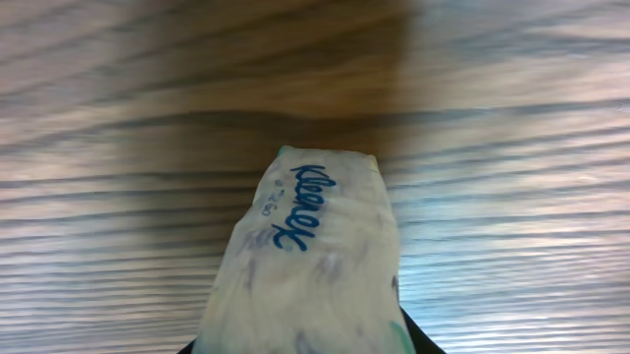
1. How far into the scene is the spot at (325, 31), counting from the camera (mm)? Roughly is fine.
63 millimetres.
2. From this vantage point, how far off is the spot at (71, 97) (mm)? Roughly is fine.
72 millimetres.
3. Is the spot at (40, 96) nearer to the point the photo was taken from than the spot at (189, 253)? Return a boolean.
True
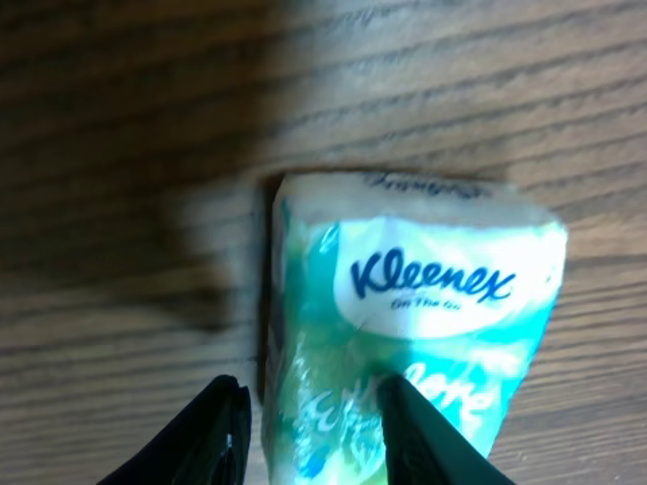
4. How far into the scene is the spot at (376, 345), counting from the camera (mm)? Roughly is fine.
84 millimetres.
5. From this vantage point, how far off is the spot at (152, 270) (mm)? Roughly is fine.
93 millimetres.
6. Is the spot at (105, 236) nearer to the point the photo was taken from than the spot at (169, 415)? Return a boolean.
True
